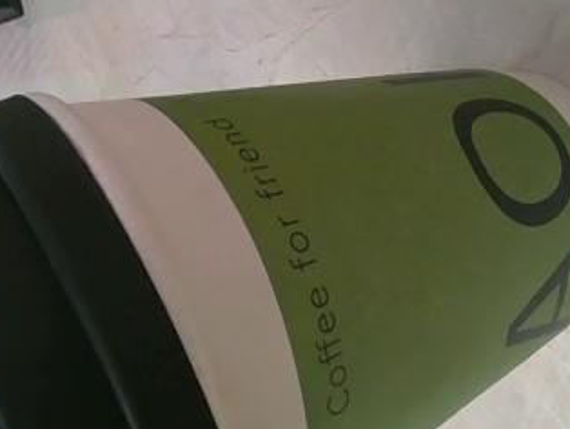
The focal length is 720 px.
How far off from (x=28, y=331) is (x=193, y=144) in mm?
33

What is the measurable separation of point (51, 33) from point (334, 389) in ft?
1.328

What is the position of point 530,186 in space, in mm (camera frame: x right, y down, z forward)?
(45, -5, 128)

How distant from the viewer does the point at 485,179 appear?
0.400ft

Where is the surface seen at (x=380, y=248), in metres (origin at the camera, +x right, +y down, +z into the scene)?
(0.014, 0.005, 0.105)

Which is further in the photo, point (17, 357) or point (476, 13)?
point (476, 13)

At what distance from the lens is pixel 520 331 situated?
129 mm

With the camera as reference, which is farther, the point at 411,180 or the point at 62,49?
the point at 62,49

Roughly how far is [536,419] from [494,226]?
9.6cm

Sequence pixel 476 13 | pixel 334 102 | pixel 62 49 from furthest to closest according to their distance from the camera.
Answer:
pixel 62 49
pixel 476 13
pixel 334 102

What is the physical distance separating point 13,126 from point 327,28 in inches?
5.54

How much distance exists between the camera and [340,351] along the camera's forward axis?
0.097 m

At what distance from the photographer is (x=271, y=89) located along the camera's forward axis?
0.124 metres

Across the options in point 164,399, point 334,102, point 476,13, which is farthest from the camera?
point 476,13

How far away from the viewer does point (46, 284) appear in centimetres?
8.8

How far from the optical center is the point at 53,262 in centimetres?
8.5

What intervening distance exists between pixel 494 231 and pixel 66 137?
0.070 meters

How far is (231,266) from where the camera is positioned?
91 millimetres

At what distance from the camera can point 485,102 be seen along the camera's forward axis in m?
0.136

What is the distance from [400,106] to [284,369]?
0.055 metres

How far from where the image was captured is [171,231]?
3.52 inches

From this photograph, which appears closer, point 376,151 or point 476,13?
point 376,151

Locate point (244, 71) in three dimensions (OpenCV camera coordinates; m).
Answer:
(-0.015, -0.053, 0.269)
